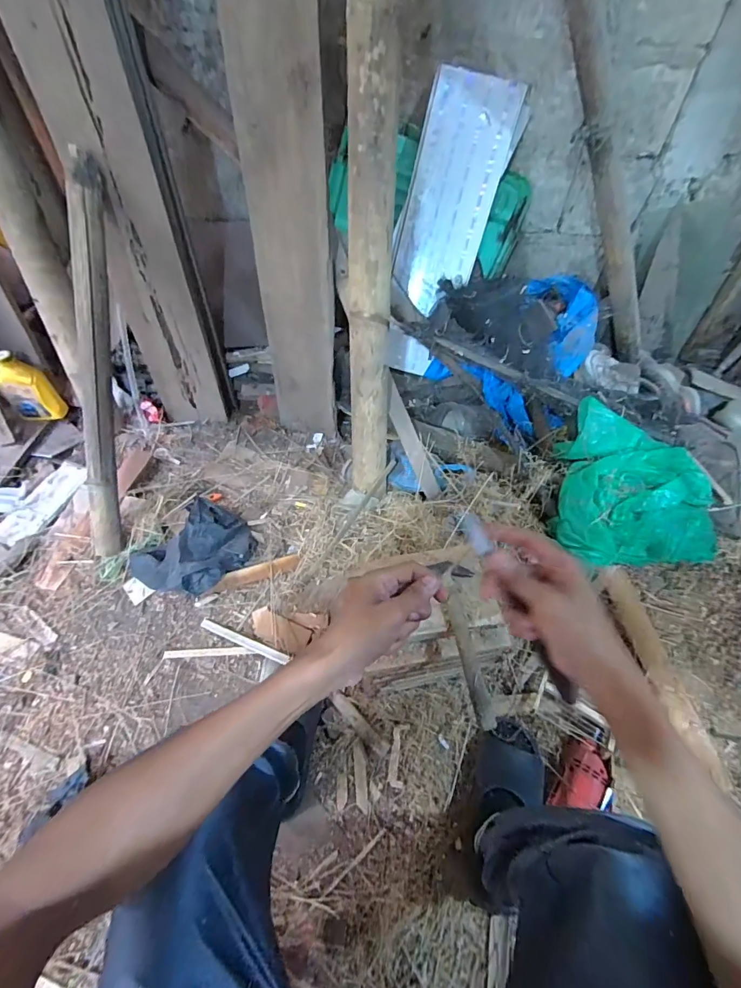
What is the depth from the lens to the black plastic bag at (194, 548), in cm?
94.8
